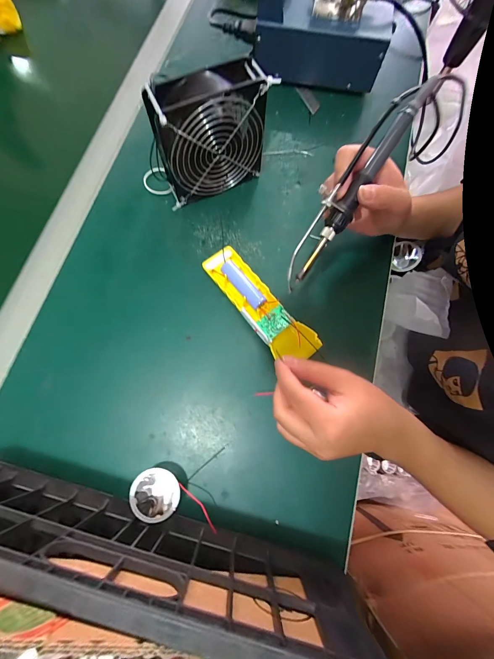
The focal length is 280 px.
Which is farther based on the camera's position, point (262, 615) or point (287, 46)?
point (287, 46)

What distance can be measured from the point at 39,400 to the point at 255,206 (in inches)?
13.64

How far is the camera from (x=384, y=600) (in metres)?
0.430

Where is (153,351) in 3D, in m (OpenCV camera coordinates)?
(-0.110, 0.025, 0.328)

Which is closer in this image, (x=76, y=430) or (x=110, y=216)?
(x=76, y=430)

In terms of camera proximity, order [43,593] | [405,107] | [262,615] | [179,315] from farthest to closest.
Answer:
[179,315] → [405,107] → [262,615] → [43,593]

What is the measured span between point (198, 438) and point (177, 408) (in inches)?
1.60

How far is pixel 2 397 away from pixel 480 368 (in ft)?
1.575

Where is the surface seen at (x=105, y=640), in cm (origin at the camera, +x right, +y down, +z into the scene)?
(-7.1, 15.7, 14.2)

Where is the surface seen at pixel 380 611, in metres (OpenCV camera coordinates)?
(0.195, 0.410, 0.409)

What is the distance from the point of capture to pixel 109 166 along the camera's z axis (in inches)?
16.14

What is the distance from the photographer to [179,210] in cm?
37.6

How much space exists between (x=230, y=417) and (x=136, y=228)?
0.263 meters

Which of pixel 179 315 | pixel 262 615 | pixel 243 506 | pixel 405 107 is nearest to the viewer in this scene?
pixel 262 615

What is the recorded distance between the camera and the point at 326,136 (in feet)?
1.328

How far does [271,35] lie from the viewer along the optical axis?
0.376 meters

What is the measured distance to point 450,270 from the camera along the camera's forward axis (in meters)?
0.292

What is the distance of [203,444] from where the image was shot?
302 millimetres

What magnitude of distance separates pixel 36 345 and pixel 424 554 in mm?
711

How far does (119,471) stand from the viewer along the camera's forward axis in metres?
0.287

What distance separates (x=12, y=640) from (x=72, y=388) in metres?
0.213

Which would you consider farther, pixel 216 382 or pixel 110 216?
pixel 110 216

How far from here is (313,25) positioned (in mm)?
363
